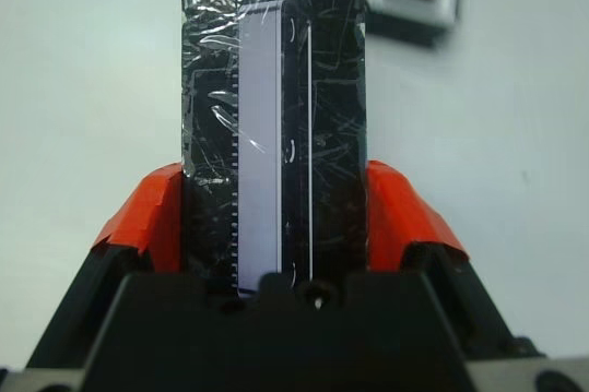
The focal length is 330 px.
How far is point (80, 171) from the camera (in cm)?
15.5
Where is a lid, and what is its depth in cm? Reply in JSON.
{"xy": [273, 134], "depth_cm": 11.1}
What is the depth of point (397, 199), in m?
0.10
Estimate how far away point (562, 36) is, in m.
0.18
